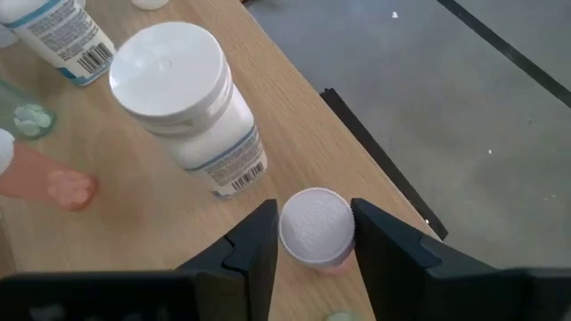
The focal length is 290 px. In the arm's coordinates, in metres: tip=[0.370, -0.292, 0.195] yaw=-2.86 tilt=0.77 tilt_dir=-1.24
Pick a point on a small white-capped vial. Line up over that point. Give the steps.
Small white-capped vial: at (316, 226)
Spot straight below the gripper: (318, 209)
Gap right in the image: about -0.002 m
Gap up in the image: about -0.009 m
Image right, in the arm's axes = (cos(yaw), sin(yaw)) = (cos(-2.86), sin(-2.86)) = (-0.961, -0.278)
Image up, in the arm's axes = (-sin(yaw), cos(yaw)) = (0.278, -0.961)
Move = gap right * image right + gap up * image up = -0.002 * (-0.961, -0.278) + (-0.009) * (0.278, -0.961) = (-0.001, 0.009) m
New position = tip + move = (0.370, -0.292) + (-0.001, 0.009) = (0.369, -0.283) m
Length of the move = sqrt((-0.001)^2 + 0.009^2) = 0.009 m
Lined up to begin with (within 0.02 m)? 0.009 < 0.02, so yes
